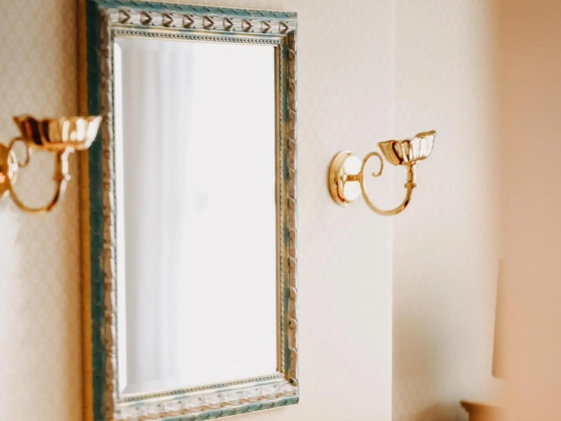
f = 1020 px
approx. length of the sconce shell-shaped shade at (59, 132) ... 0.12 m.
